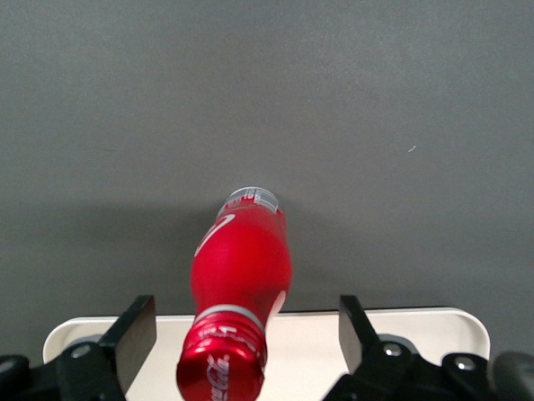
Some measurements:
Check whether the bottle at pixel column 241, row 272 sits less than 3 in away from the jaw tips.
yes
